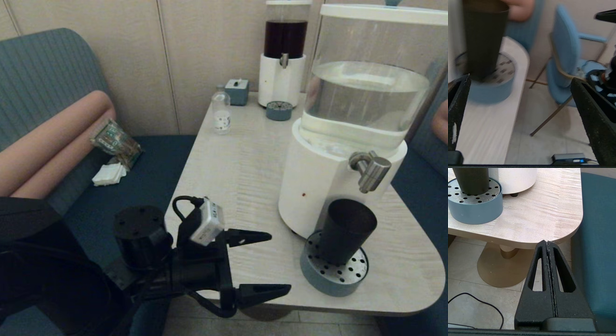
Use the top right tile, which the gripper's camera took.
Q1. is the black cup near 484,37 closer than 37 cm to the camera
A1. yes

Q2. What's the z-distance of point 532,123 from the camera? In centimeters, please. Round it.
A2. 115 cm

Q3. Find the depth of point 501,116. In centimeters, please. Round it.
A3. 26 cm

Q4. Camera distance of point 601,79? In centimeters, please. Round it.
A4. 53 cm

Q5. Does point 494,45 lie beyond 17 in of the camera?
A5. no

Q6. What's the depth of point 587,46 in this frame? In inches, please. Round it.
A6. 52 in

